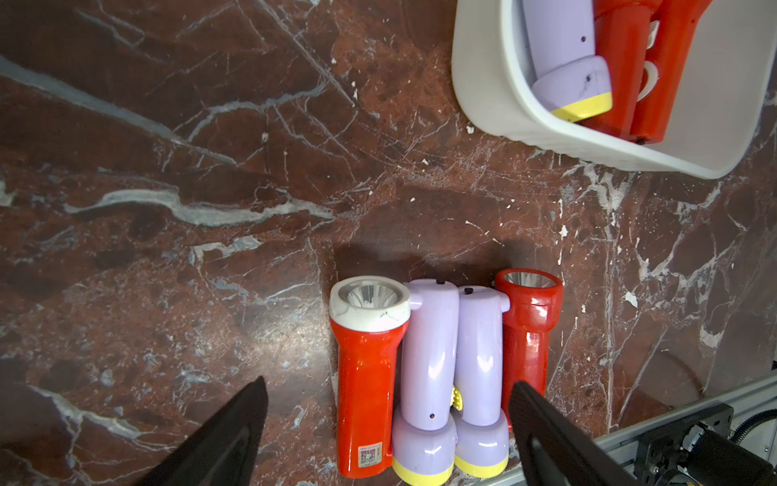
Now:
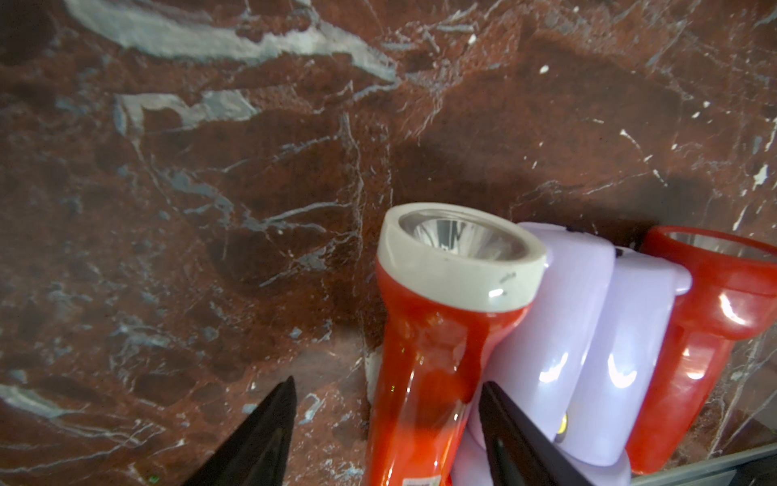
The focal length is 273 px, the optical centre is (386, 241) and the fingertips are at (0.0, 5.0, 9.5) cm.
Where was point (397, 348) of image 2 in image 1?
[343, 361]
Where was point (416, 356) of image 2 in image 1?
[354, 365]
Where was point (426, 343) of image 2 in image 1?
[357, 355]
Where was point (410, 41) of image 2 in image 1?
[338, 199]
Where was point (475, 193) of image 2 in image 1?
[386, 267]
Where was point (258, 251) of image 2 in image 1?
[262, 316]
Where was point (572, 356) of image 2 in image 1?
[446, 354]
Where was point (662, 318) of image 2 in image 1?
[498, 326]
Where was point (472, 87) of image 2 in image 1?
[374, 214]
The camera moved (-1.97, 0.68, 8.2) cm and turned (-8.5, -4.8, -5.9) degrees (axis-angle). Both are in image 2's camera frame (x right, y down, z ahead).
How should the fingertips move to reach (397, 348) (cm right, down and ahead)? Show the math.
In image 1: (343, 361)
Lens distortion: small
Corrected for the turn = (343, 361) rotated by (8.5, 4.8, 5.9) degrees = (358, 311)
Parallax in x = 358 - 397 = -39 px
Pixels from centre = 358 - 386 = -28 px
Depth = (focal length · move right - pixels from centre · move ahead) / parallax = (273 · (-1.97) - (-28) · 8.2) / (-39) = (-537.81 - (-229.6)) / (-39) = -308.21 / (-39) = 7.9 cm
Right of the camera ≈ 0.3 cm
Down from the camera ≈ 2.9 cm
Offset = (right, down, depth) - fingertips = (0.3, 2.9, 7.9) - (0.0, 5.0, 9.5) = (0.3, -2.1, -1.6) cm
Between the fingers? no
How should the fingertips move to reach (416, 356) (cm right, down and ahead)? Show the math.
In image 1: (354, 365)
Lens distortion: small
Corrected for the turn = (354, 365) rotated by (8.5, 4.8, 5.9) degrees = (368, 316)
Parallax in x = 368 - 416 = -48 px
Pixels from centre = 368 - 386 = -18 px
Depth = (focal length · move right - pixels from centre · move ahead) / parallax = (273 · (-1.97) - (-18) · 8.2) / (-48) = (-537.81 - (-147.6)) / (-48) = -390.21 / (-48) = 8.1 cm
Right of the camera ≈ 0.9 cm
Down from the camera ≈ 3.2 cm
Offset = (right, down, depth) - fingertips = (0.9, 3.2, 8.1) - (0.0, 5.0, 9.5) = (0.9, -1.8, -1.4) cm
Between the fingers? no
